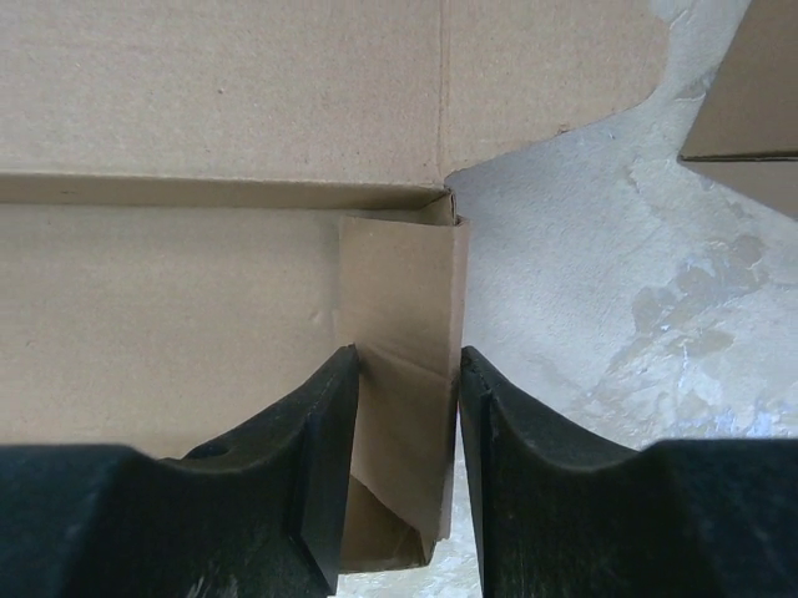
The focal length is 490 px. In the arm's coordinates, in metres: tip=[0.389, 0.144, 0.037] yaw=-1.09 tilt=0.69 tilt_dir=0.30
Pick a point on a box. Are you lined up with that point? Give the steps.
Box: pixel (165, 320)
Going straight down, the gripper lands at: (403, 357)
Offset right in the image ≈ -0.075 m
Offset up in the image ≈ 0.009 m
Image right, in the arm's axes = (cos(yaw), sin(yaw)) = (cos(-1.09), sin(-1.09)) = (0.462, -0.887)
Image up, in the arm's axes = (-sin(yaw), cos(yaw)) = (0.887, 0.462)
Move = offset right × image right + offset up × image up = -0.075 × (0.462, -0.887) + 0.009 × (0.887, 0.462) = (-0.027, 0.071) m
Goal = tip + move = (0.389, 0.144) + (-0.027, 0.071) = (0.362, 0.215) m
Length of the move = √((-0.027)² + 0.071²) = 0.076 m
Lined up (within 0.02 m)? 0.076 ≥ 0.02, so no
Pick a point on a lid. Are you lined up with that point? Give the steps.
Lid: pixel (389, 92)
Going straight down, the gripper lands at: (403, 357)
Offset right in the image ≈ -0.007 m
Offset up in the image ≈ 0.071 m
Image right, in the arm's axes = (cos(yaw), sin(yaw)) = (cos(-1.09), sin(-1.09)) = (0.462, -0.887)
Image up, in the arm's axes = (-sin(yaw), cos(yaw)) = (0.887, 0.462)
Move = offset right × image right + offset up × image up = -0.007 × (0.462, -0.887) + 0.071 × (0.887, 0.462) = (0.060, 0.039) m
Goal = tip + move = (0.389, 0.144) + (0.060, 0.039) = (0.449, 0.183) m
Length of the move = √(0.060² + 0.039²) = 0.072 m
Lined up (within 0.02 m)? 0.072 ≥ 0.02, so no
